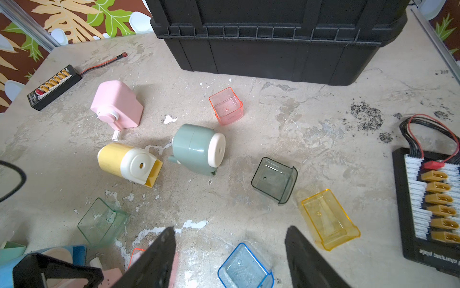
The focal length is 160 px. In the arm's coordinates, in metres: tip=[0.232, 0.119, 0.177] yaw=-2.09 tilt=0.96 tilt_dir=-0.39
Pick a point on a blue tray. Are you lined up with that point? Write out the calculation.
Blue tray: at (245, 268)
Where the gripper would land, going straight down: (250, 235)
Error right in the picture ≈ -0.010 m
Error up in the picture ≈ -0.038 m
Picture right, in the arm's axes = (cos(yaw), sin(yaw)) = (cos(-2.09), sin(-2.09)) = (-0.496, -0.868)
Picture up, in the arm's axes = (-sin(yaw), cos(yaw)) = (0.868, -0.496)
Move = error right × picture right + error up × picture up = -0.010 × (-0.496, -0.868) + (-0.038) × (0.868, -0.496) = (-0.028, 0.028) m
New position = tip + move = (0.232, 0.119) + (-0.028, 0.028) = (0.204, 0.147) m
Distance to move = √((-0.028)² + 0.028²) = 0.040 m
Lined up (within 0.02 m)? 0.040 ≥ 0.02, so no
